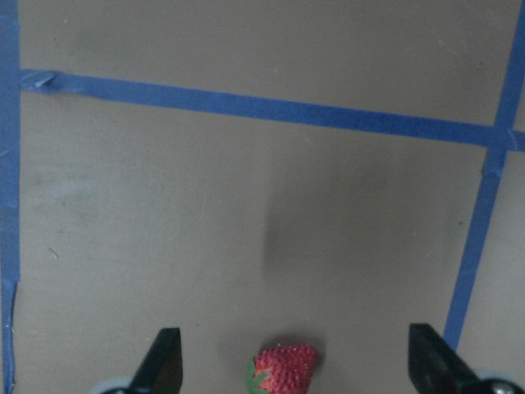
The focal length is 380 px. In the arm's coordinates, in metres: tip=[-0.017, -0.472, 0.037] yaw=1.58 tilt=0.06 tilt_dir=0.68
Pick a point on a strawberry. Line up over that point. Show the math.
Strawberry: at (281, 369)
Spot straight below the gripper: (284, 295)
Error right in the picture ≈ -0.003 m
Error up in the picture ≈ -0.029 m
Picture right, in the arm's axes = (cos(yaw), sin(yaw)) = (cos(1.58), sin(1.58)) = (-0.009, 1.000)
Picture up, in the arm's axes = (-sin(yaw), cos(yaw)) = (-1.000, -0.009)
Move = error right × picture right + error up × picture up = -0.003 × (-0.009, 1.000) + (-0.029) × (-1.000, -0.009) = (0.029, -0.003) m
Goal = tip + move = (-0.017, -0.472) + (0.029, -0.003) = (0.012, -0.475) m
Distance to move = √(0.029² + (-0.003)²) = 0.029 m
Already lined up (within 0.02 m)? 0.029 ≥ 0.02, so no
